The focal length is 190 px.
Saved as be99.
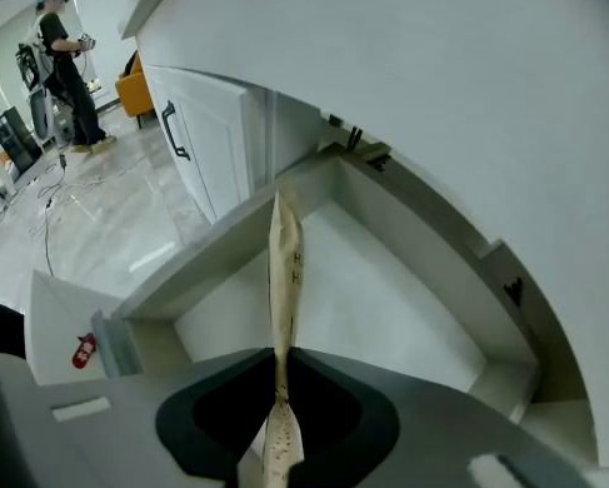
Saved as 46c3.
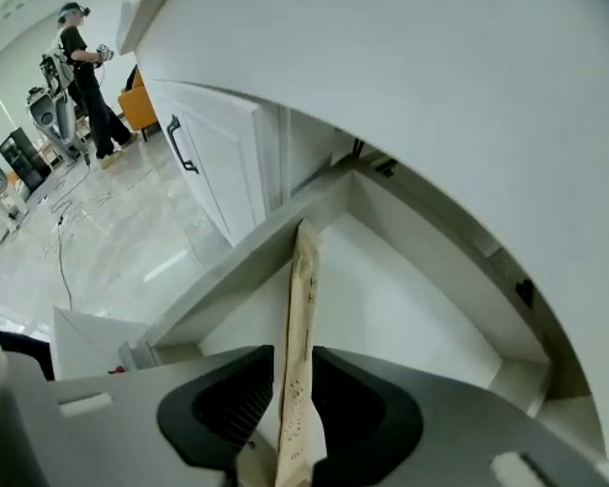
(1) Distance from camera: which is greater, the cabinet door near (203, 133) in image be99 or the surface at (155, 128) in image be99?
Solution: the surface at (155, 128) in image be99
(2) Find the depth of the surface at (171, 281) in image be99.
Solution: 126 mm
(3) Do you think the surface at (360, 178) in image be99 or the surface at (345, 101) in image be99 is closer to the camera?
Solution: the surface at (345, 101) in image be99
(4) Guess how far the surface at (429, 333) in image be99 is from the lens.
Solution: 164 mm
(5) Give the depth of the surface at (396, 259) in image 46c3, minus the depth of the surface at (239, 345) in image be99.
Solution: 36 mm
